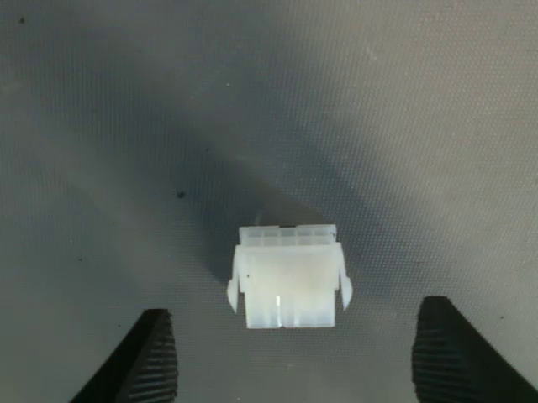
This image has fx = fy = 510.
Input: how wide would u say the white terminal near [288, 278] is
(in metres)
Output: 0.027 m.
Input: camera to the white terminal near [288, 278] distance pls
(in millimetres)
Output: 116 mm.
